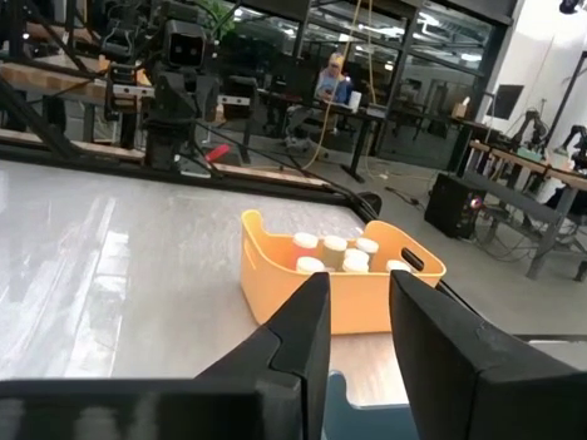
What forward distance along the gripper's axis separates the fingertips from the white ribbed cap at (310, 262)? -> 25 centimeters.
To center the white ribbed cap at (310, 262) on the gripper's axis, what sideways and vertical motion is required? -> Left: 3 centimeters, then down: 11 centimeters.
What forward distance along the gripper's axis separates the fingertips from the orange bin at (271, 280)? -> 21 centimeters.
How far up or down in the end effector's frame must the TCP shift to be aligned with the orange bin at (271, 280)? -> Down: 11 centimeters.
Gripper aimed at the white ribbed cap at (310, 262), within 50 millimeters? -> Nope.
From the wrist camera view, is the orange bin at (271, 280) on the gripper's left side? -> Yep.
